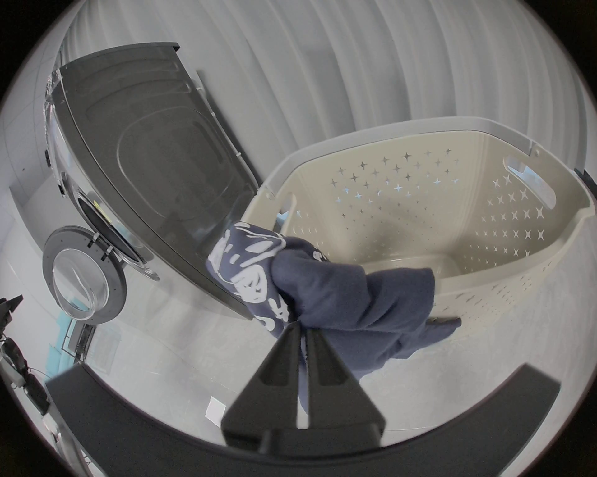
> Need to know the nearer one: the surface at (209, 175) or the surface at (321, 185).
The surface at (321, 185)
> Need to know the nearer one: the surface at (161, 185) or the surface at (338, 116).
The surface at (161, 185)
> Need to know the nearer one: the surface at (286, 258) or the surface at (375, 153).
The surface at (286, 258)
> Quick check: how far is the surface at (161, 185) from the surface at (338, 116)?
58.3 cm
